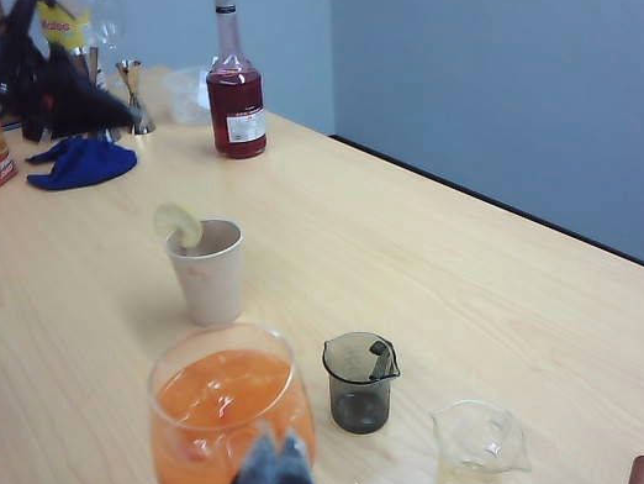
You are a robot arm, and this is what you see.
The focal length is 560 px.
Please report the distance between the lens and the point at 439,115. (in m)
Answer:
2.065 m
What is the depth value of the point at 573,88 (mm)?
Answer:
1599 mm
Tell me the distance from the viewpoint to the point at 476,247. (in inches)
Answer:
27.2 in
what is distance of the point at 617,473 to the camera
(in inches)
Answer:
16.7 in
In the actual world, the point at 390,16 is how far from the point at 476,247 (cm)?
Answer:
161.9 cm
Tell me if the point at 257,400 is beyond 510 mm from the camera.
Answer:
no
